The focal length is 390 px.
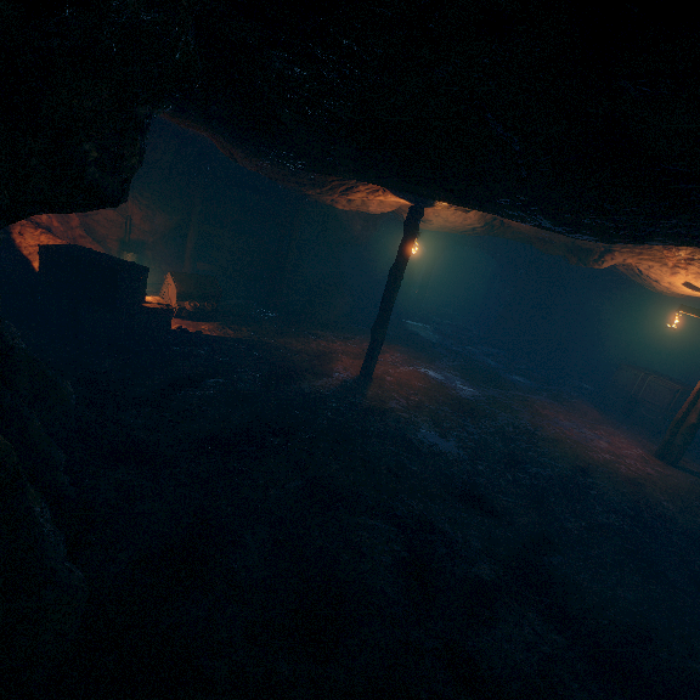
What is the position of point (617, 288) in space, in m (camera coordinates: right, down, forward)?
(11.70, -2.67, 17.27)

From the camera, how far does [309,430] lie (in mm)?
7307

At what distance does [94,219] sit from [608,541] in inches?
616

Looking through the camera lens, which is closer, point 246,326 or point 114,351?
point 114,351

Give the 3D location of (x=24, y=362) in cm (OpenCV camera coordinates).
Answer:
(-409, 16, 481)

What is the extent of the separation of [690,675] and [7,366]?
891cm

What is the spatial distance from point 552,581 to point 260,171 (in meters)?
9.44

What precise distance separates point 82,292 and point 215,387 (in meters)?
3.85

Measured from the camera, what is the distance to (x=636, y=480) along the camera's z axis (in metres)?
9.52

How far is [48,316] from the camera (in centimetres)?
883

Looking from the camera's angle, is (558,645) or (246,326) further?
(246,326)

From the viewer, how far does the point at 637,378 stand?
47.1ft

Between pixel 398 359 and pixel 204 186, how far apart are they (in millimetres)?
8859

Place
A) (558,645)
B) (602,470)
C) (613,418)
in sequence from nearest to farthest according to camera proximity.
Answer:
1. (558,645)
2. (602,470)
3. (613,418)

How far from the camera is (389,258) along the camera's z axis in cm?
1885

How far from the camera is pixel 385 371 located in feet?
39.5

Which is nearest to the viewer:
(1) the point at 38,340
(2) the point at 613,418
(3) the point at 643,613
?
(3) the point at 643,613

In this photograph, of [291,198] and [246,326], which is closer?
[246,326]

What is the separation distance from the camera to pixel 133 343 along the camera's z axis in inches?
362

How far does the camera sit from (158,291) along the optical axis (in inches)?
527

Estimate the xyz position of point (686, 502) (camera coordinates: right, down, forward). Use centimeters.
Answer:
(781, 355, 914)

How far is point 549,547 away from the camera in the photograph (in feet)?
20.4

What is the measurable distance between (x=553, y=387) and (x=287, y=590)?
1469cm
